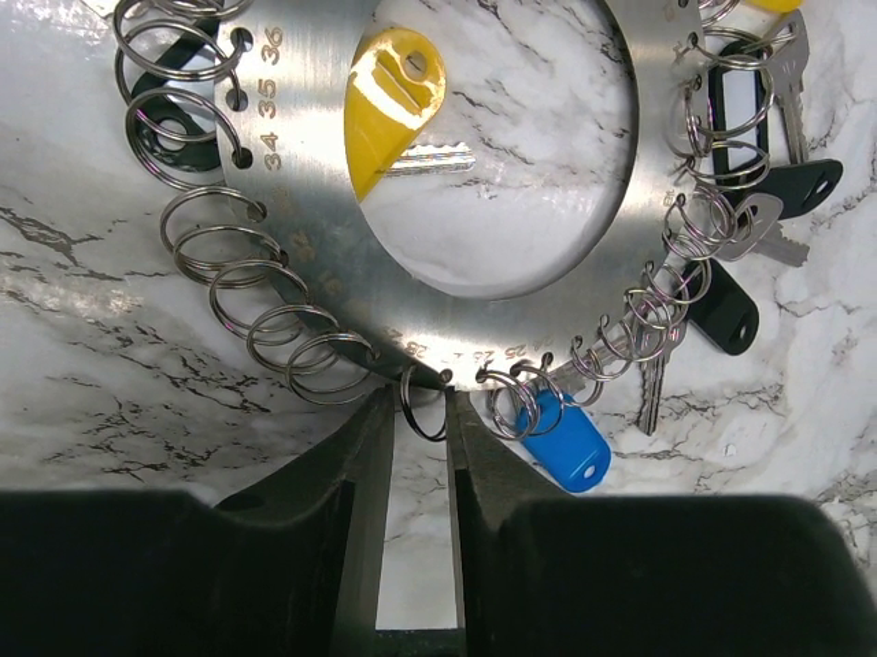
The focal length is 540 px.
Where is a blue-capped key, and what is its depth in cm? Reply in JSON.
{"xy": [573, 452], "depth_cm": 18.1}
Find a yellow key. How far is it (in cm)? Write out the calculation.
Pixel: (398, 85)
Endpoints: (348, 83), (416, 137)
Size in the image = √((416 - 348)² + (137 - 83)²) = 87 px
Physical size ≈ 1.9 cm
Distance = focal length × physical size / size in the image = 540 × 1.9 / 87 = 11.8 cm
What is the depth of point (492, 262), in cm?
15.3
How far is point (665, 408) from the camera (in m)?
0.197
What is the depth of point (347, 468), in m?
0.090
